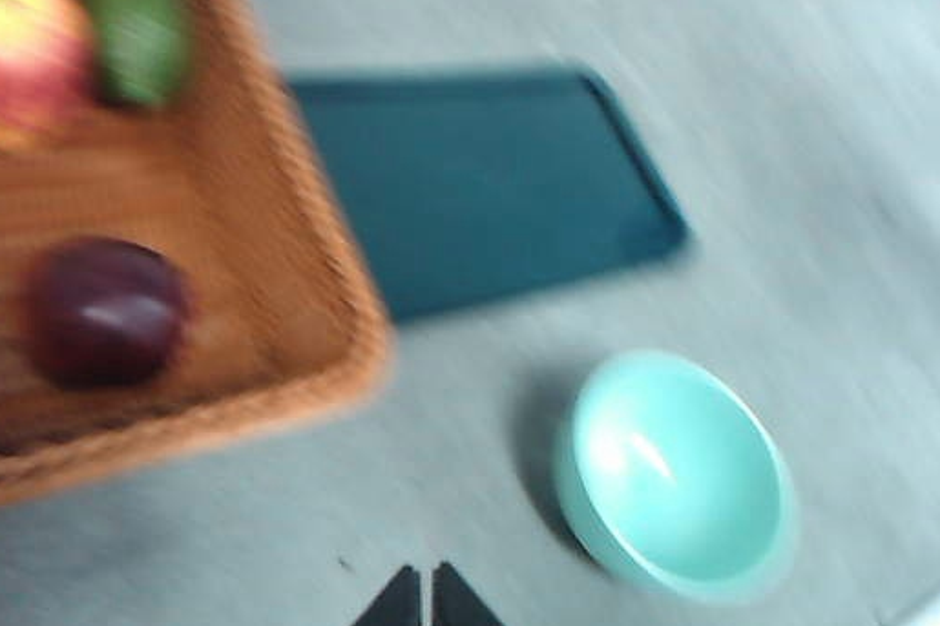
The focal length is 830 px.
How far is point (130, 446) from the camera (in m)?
0.290
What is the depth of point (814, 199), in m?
0.637
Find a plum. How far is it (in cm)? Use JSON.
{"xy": [106, 309], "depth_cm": 30.1}
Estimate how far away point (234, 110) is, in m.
0.392
